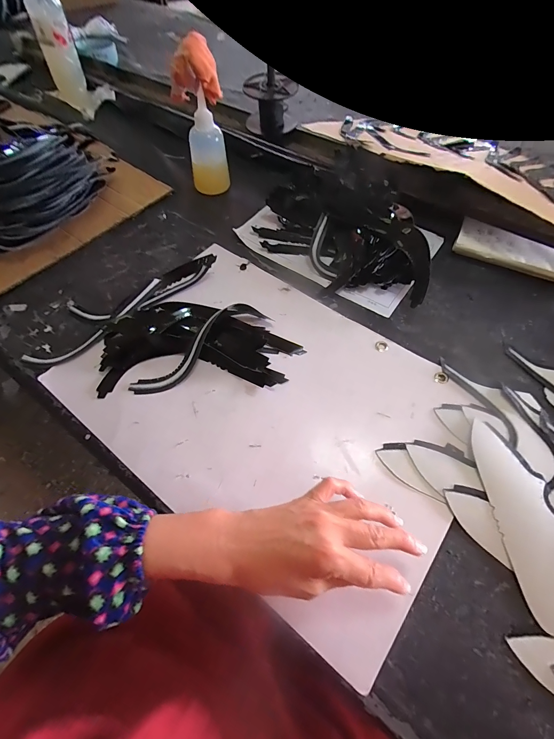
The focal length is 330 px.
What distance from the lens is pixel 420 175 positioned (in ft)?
1.691

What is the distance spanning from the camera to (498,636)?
275 millimetres

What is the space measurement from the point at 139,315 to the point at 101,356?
0.076m

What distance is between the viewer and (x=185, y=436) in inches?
14.61

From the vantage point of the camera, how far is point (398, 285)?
48.4 cm

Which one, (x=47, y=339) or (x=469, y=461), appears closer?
(x=469, y=461)

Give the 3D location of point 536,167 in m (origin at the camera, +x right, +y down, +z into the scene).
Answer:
(0.500, -0.389, 0.639)

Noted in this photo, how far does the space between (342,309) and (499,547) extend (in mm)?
318

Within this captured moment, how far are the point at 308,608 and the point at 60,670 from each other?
28.3 centimetres

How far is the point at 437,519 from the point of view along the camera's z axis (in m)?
0.321

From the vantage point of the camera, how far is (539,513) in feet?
1.011

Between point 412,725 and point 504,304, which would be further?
point 504,304

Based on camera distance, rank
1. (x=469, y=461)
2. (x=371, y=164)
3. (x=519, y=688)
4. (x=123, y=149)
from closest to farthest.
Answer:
(x=519, y=688), (x=469, y=461), (x=371, y=164), (x=123, y=149)

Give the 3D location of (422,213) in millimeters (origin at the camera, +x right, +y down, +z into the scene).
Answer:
(241, -259, 550)

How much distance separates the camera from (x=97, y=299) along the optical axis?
19.08 inches

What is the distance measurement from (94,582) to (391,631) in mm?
238

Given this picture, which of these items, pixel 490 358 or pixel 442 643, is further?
pixel 490 358

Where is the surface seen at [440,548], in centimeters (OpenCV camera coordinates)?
(15.2, 16.6, 30.8)

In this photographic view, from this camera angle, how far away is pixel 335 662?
27.0cm

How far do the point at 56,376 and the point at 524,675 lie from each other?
0.550 metres

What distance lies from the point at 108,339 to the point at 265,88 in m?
0.492

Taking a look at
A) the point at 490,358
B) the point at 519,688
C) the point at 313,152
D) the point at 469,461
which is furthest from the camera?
the point at 313,152

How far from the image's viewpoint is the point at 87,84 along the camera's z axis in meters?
0.807
